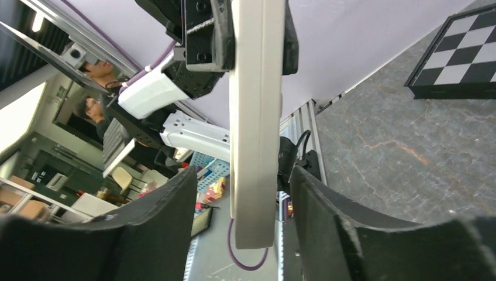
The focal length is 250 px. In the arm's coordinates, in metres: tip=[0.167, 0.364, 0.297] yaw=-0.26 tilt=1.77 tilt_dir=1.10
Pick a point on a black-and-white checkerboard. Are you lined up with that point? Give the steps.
Black-and-white checkerboard: pixel (460, 62)
Going straight down, the gripper lands: below the picture
Gap right in the picture ≈ 0.211 m
Gap up in the picture ≈ 0.266 m
Picture right, in the arm's axes = (cos(yaw), sin(yaw)) = (cos(-0.26), sin(-0.26)) = (0.966, -0.257)
Picture up, in the arm's axes = (-sin(yaw), cos(yaw)) = (0.257, 0.966)
Move = gap right · picture right + gap up · picture up = 0.211 · (0.966, -0.257) + 0.266 · (0.257, 0.966) = (0.272, 0.203) m
Target = tip + move = (0.167, 0.364) + (0.272, 0.203) = (0.439, 0.567) m
Length of the move = √(0.272² + 0.203²) = 0.339 m
Lined up (within 0.02 m)? 0.339 ≥ 0.02, so no
